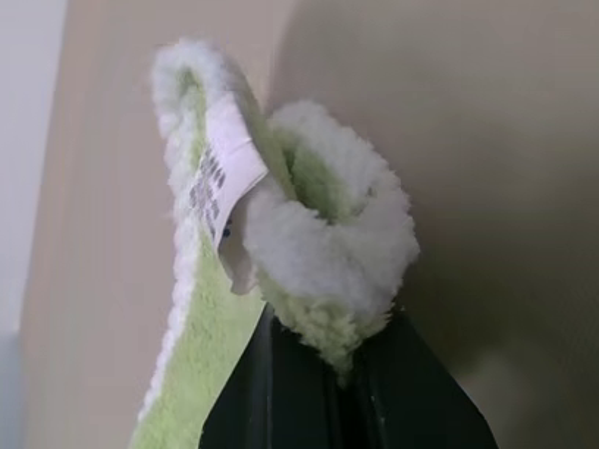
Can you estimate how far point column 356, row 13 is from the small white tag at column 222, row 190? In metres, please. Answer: 0.060
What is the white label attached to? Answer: the green fluffy cloth
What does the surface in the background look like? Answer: a plain beige-brown surface
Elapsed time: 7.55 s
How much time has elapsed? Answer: 7.55 s
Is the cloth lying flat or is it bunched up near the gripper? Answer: It is bunched and curled up at the gripper.
